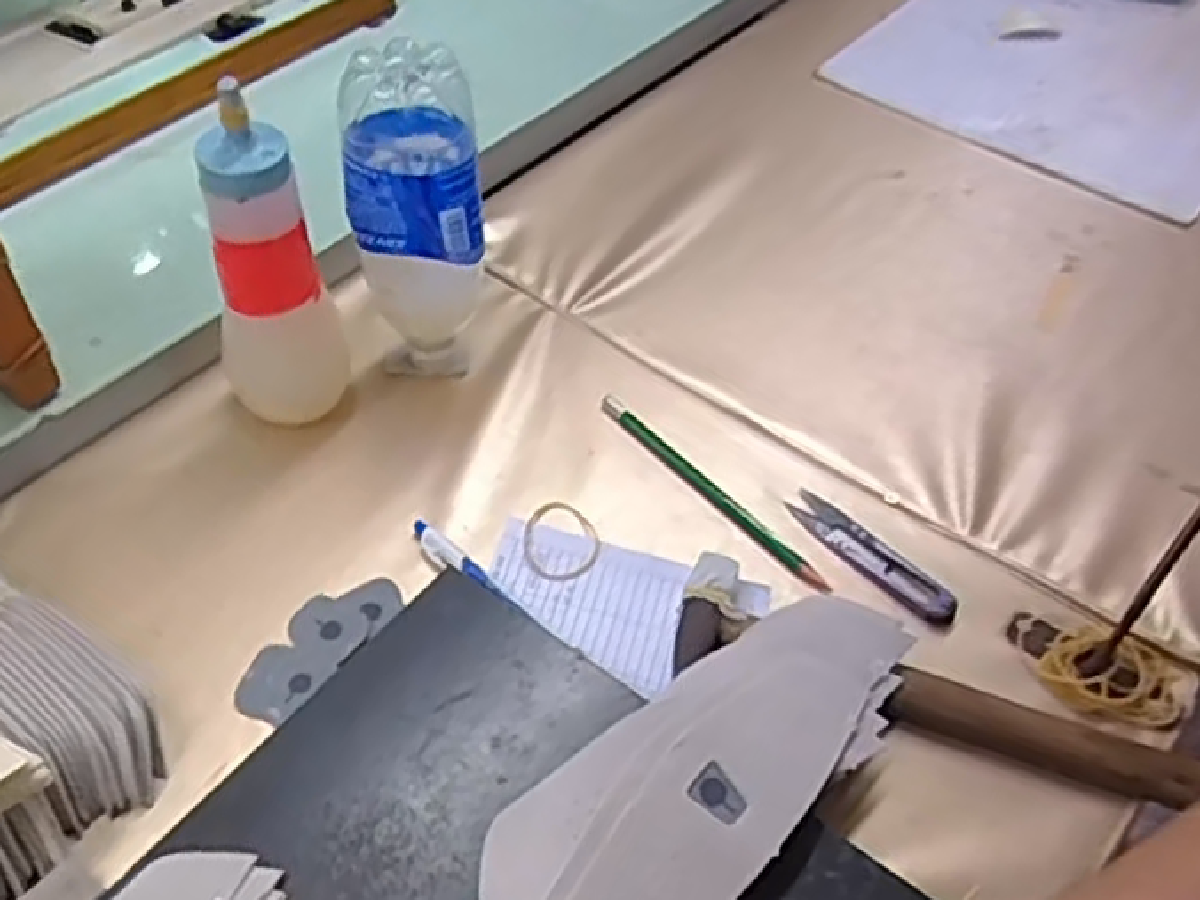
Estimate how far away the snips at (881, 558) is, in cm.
57.7
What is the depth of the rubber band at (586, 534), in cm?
58.5
